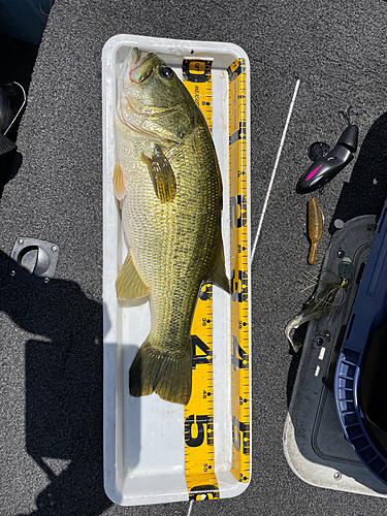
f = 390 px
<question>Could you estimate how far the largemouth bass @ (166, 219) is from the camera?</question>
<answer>466 mm.</answer>
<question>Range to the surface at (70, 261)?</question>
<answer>602 mm.</answer>
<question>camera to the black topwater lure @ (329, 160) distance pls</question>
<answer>607 mm.</answer>
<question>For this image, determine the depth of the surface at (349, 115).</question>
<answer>656 mm.</answer>
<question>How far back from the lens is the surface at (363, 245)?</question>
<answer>640 mm.</answer>
